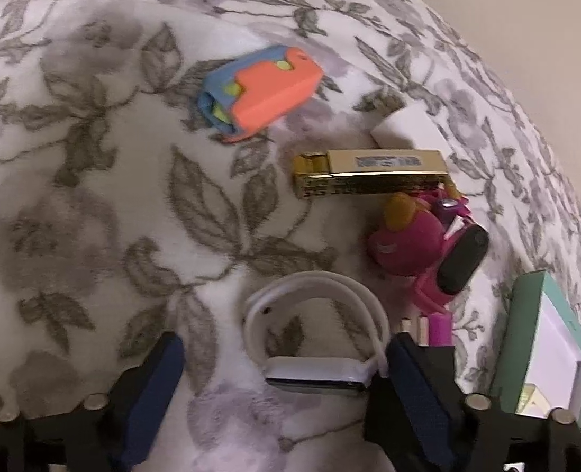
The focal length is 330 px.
Question: How far does the point at (284, 84) lie from the point of view of this shot? In mm, please. Just the number.
Answer: 158

Question: Find which of the point at (272, 4) and the point at (307, 341) lies farther from the camera.
Answer: point at (272, 4)

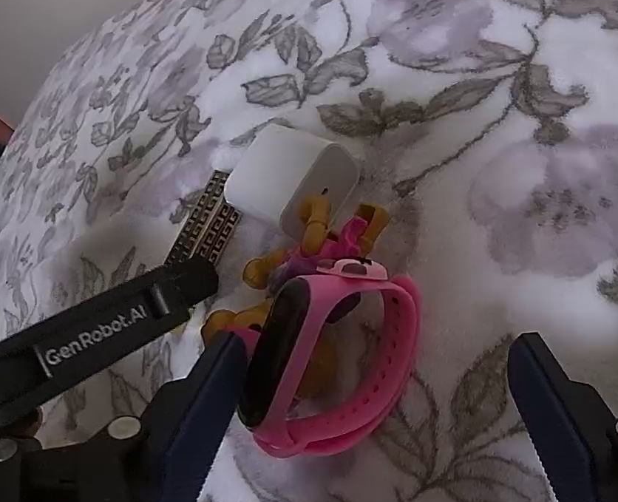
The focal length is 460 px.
Question: How far does the point at (481, 273) lie from the point of view of this shot? In mm, please. Just the number.
Answer: 142

Question: Find which of the point at (603, 230) and the point at (423, 199) lies farther from the camera.
Answer: point at (423, 199)

